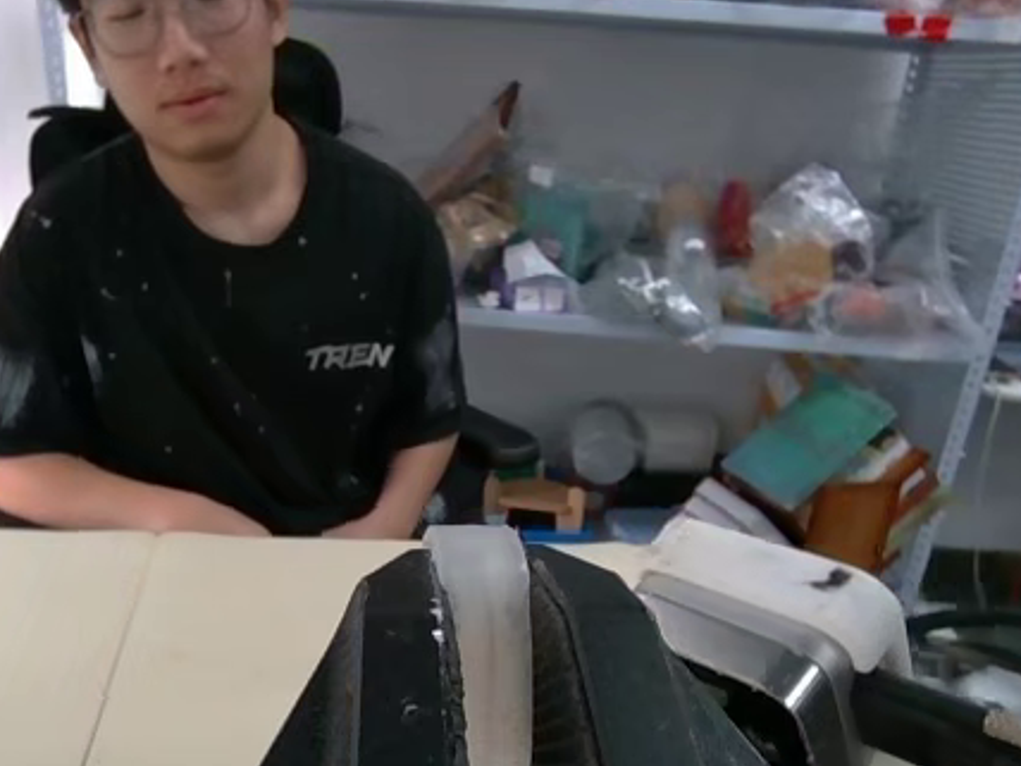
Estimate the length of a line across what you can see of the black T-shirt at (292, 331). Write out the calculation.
Actual size ≈ 44.3 cm
Edge pixels: (1, 255), (460, 375)
Size in the image = √((460 - 1)² + (375 - 255)²) = 474 px
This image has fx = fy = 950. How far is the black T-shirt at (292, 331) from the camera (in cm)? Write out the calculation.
Depth = focal length × actual size / size in the image = 950 × 44.3 / 474 = 88.8 cm
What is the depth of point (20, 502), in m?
0.878
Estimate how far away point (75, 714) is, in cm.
46.7
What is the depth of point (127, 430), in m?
0.884
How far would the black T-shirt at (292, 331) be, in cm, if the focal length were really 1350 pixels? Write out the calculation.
Depth = focal length × actual size / size in the image = 1350 × 44.3 / 474 = 126.2 cm
